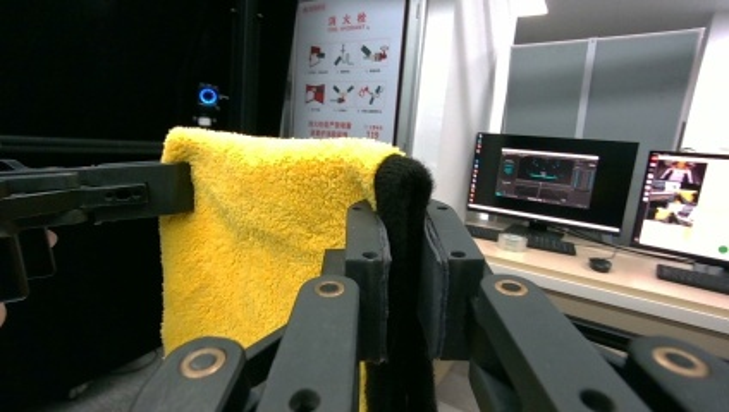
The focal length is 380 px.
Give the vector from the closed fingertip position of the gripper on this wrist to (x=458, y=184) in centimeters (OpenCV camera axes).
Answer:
(39.2, -9.6, 147.8)

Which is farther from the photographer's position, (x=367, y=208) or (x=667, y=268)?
(x=667, y=268)

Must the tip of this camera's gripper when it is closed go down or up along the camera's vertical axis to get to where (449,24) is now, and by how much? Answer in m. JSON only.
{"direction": "up", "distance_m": 0.626}

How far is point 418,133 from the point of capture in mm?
1370

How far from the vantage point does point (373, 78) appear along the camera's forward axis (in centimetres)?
142.2

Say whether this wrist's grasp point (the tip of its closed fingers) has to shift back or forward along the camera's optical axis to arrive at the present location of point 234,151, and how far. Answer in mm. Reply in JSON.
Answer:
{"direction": "forward", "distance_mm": 54}

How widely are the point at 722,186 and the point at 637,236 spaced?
0.929ft

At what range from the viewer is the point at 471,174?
5.605 ft

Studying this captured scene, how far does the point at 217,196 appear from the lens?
173mm

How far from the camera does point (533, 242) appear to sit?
1.435 meters

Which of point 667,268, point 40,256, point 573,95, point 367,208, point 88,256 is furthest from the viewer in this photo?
point 573,95

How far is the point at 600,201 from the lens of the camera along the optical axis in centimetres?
143.5

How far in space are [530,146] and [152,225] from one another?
5.269 feet

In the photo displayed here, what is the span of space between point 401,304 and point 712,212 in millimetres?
1603

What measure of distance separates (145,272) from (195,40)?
949 mm

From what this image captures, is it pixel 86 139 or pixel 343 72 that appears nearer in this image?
pixel 86 139

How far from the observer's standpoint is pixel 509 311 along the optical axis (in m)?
0.062

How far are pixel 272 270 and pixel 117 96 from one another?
1.314 meters

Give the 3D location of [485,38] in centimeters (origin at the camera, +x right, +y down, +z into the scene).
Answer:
(51.7, -70.9, 157.7)

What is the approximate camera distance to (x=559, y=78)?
1665mm

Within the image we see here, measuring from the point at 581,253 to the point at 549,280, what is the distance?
33.4cm

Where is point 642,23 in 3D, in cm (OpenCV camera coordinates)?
(120.4, -79.1, 160.4)

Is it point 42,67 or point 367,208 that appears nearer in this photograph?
point 367,208

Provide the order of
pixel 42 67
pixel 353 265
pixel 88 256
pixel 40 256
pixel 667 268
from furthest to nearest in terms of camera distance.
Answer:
1. pixel 88 256
2. pixel 667 268
3. pixel 42 67
4. pixel 40 256
5. pixel 353 265

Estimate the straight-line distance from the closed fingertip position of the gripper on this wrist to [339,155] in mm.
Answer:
27

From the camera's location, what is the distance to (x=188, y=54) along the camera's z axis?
1.346 metres

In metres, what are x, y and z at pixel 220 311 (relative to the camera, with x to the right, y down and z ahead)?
(-0.070, 0.052, 0.183)
